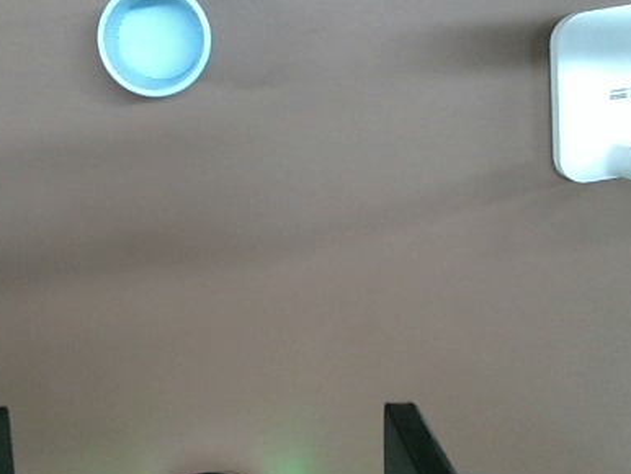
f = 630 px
[INFO] the point at column 162, row 386/the point at column 36, row 146 closer to camera: the point at column 36, row 146
[INFO] the point at column 214, row 223 depth value: 639 mm
[INFO] further back: the point at column 252, row 268 or the point at column 525, row 388: the point at column 525, row 388
